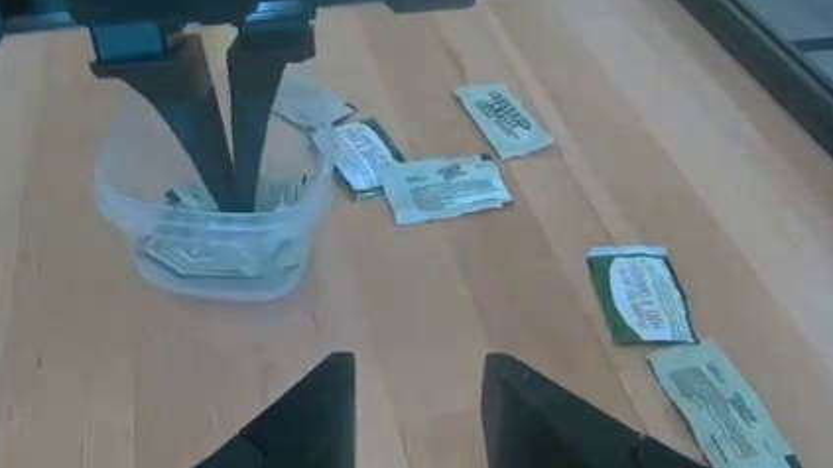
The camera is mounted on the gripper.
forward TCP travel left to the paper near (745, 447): 10.6cm
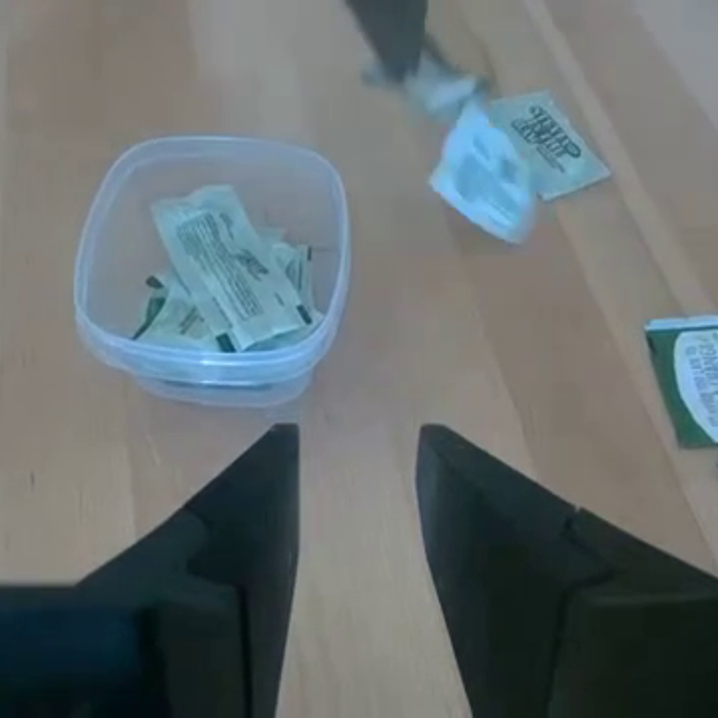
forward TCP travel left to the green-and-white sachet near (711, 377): 12.5cm
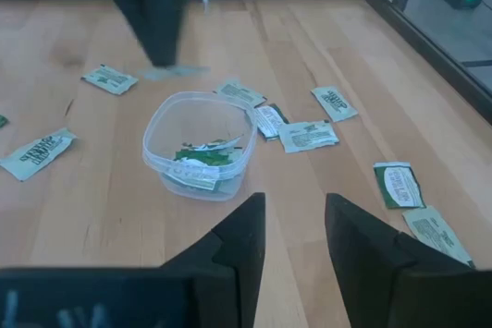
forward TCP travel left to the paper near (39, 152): 16.5cm
